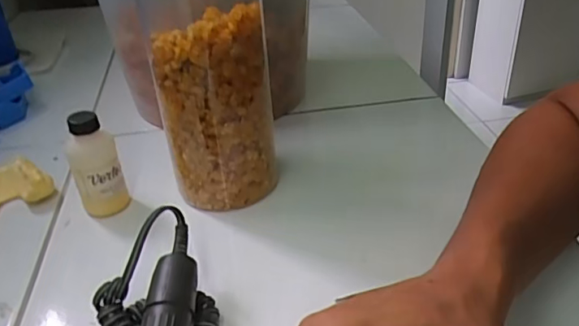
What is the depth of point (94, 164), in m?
0.387
